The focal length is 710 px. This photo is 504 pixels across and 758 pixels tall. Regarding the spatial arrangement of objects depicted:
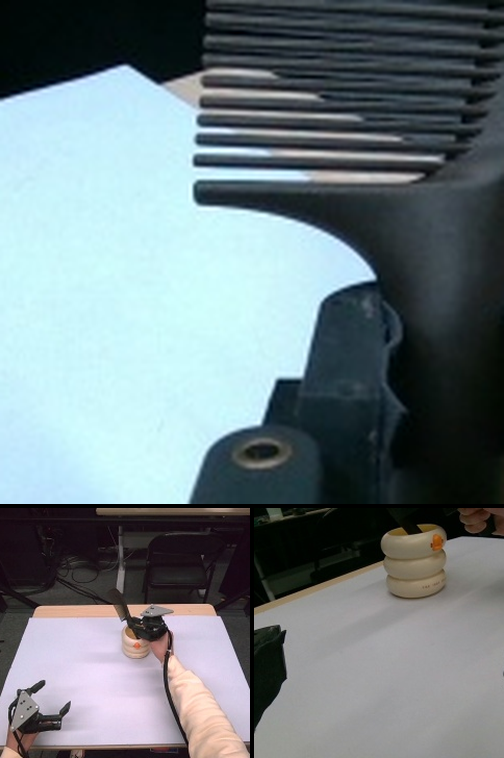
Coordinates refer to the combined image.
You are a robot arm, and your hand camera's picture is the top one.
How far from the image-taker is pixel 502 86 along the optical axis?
94 mm

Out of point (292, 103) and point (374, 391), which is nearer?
point (374, 391)

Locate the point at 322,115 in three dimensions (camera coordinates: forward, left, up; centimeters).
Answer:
(9.9, -1.0, 1.9)

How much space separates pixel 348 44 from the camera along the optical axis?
0.097 meters

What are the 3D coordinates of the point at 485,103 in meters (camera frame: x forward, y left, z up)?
(0.095, -0.032, 0.021)

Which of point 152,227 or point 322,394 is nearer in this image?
point 322,394

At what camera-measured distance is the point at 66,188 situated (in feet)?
1.319

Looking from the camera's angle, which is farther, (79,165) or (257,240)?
(79,165)

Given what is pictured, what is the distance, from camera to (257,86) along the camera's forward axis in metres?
0.100

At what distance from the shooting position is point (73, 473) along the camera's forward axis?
0.251 metres

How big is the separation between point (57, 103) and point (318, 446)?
1.459ft

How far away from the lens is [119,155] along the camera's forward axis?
16.82 inches

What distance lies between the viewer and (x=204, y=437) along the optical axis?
256 mm

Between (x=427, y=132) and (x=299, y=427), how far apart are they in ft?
0.149

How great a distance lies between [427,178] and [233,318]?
0.217 m

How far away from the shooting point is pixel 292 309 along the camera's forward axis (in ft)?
1.009

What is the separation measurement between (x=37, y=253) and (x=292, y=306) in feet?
0.414
